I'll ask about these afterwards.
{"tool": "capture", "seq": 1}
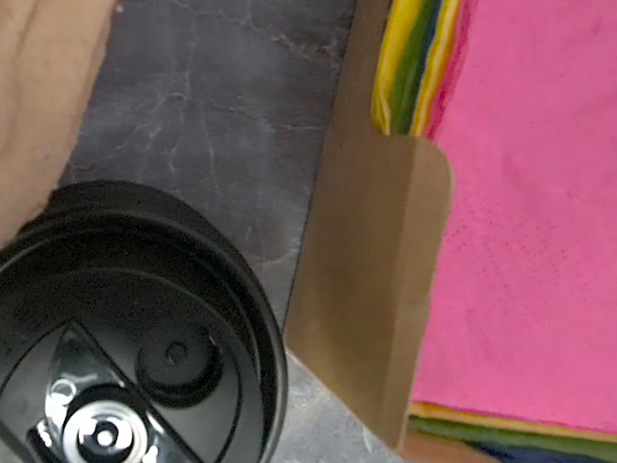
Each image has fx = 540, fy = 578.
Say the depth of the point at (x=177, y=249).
Maybe 12.1cm.

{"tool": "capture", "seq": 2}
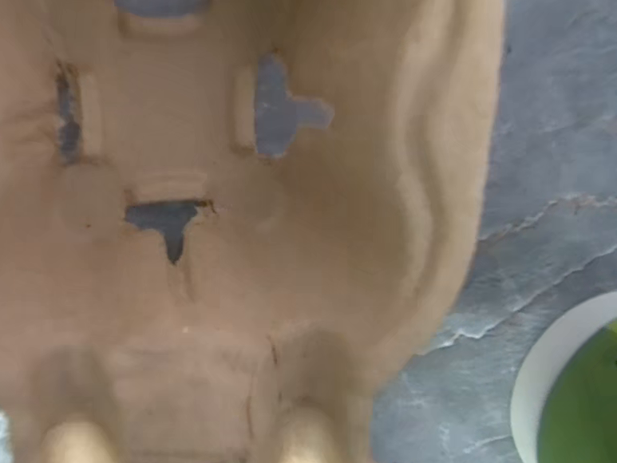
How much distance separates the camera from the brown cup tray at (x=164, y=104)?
About 12.1cm.

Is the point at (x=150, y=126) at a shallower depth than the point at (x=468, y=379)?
Yes.

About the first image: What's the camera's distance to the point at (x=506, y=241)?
Maybe 14.1cm.

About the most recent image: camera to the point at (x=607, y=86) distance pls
The point at (x=607, y=86) sits about 16.2cm away.

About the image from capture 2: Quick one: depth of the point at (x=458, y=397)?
17.2cm from the camera.

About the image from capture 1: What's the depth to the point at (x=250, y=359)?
It's about 12.6cm away.

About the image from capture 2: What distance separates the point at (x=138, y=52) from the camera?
I'd say 11.6cm.

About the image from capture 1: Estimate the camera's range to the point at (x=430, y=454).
Roughly 13.2cm from the viewpoint.

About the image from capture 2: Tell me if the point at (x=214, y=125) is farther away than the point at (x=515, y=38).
No.

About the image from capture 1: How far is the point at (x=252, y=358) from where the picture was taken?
Looks like 12.7cm.

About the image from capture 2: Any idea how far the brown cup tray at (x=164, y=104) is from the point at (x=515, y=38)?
8.8cm

